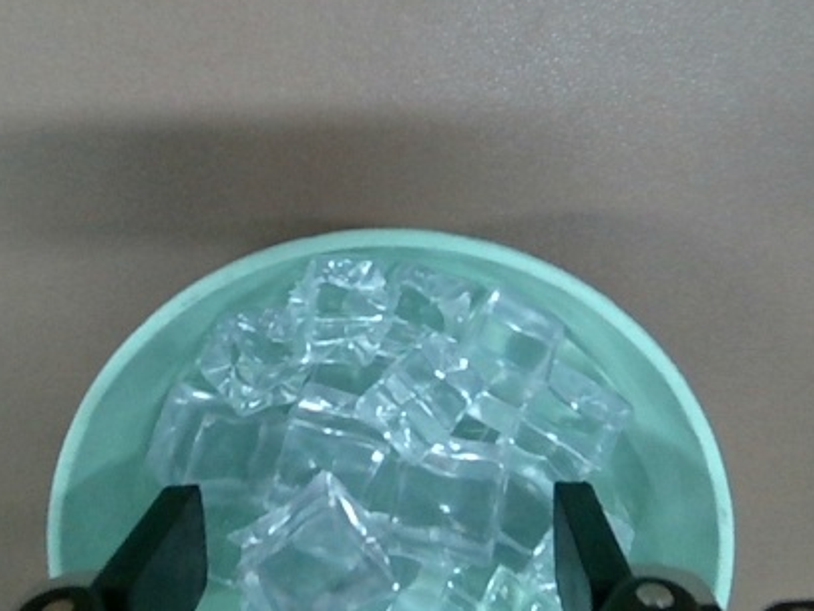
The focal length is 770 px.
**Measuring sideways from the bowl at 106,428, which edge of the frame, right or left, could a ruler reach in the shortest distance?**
left

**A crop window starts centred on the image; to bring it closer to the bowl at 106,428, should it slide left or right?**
left

